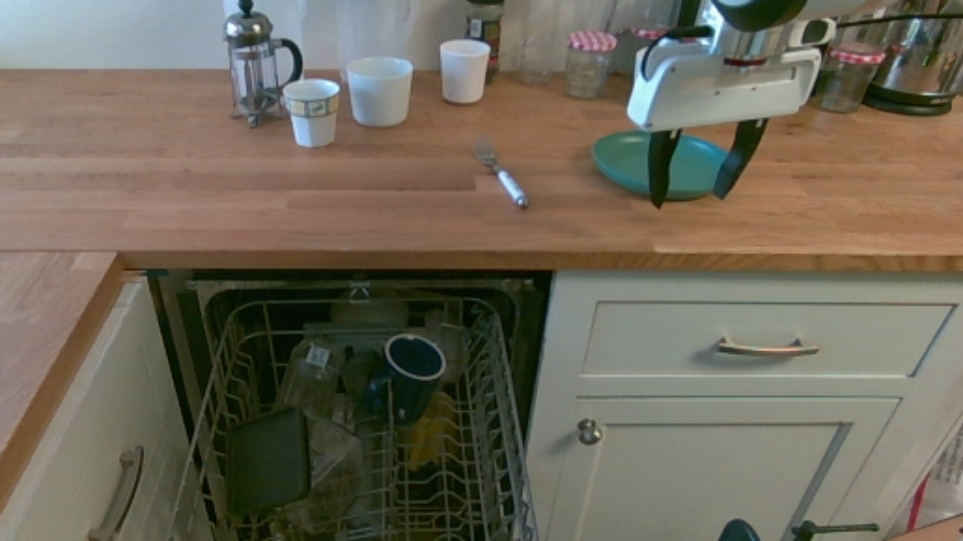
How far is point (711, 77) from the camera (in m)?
0.72
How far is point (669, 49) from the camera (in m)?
0.70
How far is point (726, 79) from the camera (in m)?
0.73
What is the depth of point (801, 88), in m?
0.76
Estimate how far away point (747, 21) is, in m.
0.58
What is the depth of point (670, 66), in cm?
69.9
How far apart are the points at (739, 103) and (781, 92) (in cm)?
4.8
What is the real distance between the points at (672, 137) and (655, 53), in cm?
9.5
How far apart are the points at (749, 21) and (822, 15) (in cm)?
6.7
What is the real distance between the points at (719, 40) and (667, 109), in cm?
7.4
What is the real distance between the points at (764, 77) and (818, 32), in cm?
5.8
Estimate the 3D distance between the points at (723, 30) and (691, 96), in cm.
6.4
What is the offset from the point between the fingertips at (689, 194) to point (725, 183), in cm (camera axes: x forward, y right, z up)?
-0.2, 3.9, 1.2
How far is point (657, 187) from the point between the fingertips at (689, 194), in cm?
5.6
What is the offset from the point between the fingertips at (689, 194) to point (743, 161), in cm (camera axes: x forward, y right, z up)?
-2.3, 5.0, 3.3
